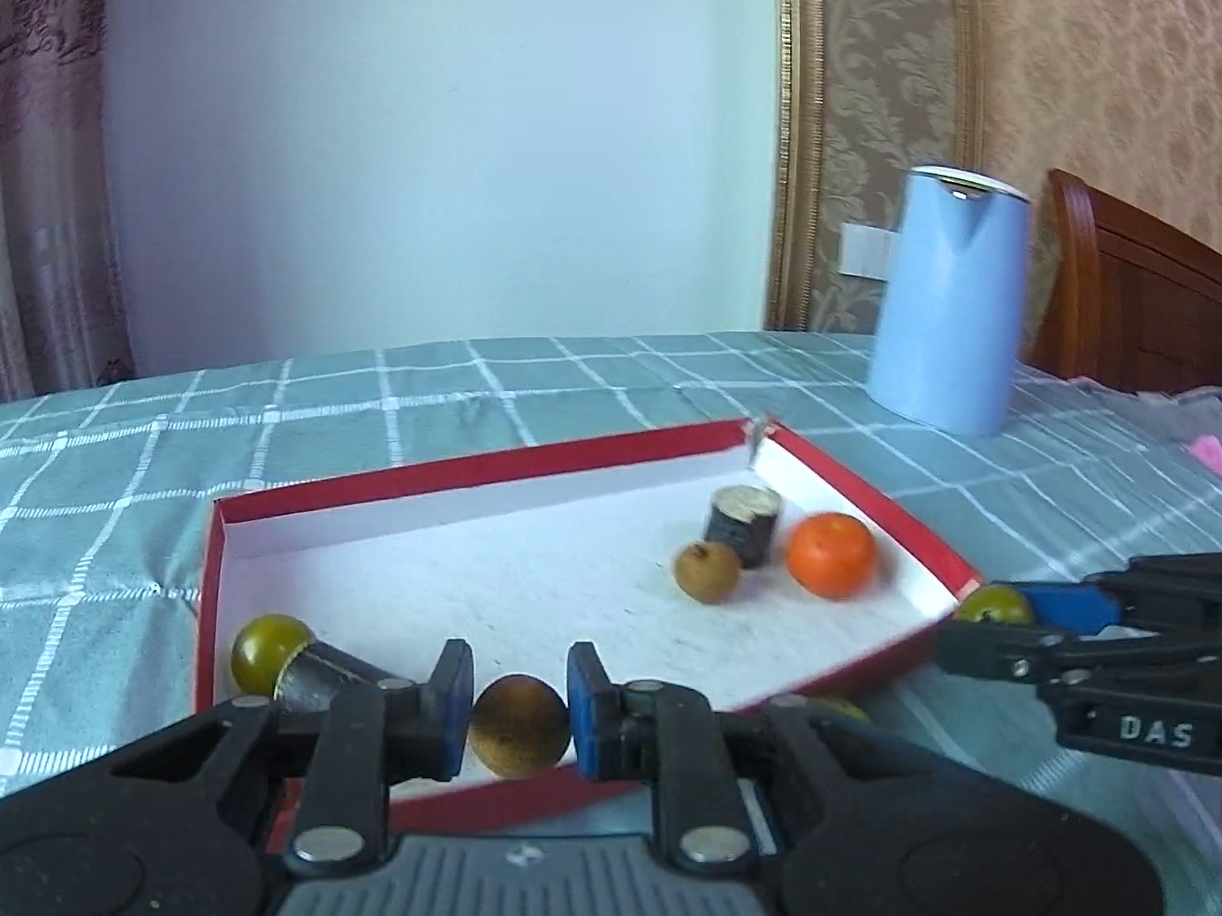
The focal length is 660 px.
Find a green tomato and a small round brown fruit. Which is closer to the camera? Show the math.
Green tomato: at (990, 604), depth ≈ 18.0 cm
Small round brown fruit: at (519, 728), depth ≈ 13.5 cm
Compare the depths: 13.5 < 18.0
Answer: small round brown fruit
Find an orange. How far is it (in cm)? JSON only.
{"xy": [833, 556], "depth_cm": 27.2}
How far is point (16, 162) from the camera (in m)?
0.74
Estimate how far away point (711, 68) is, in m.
0.91
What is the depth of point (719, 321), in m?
1.12
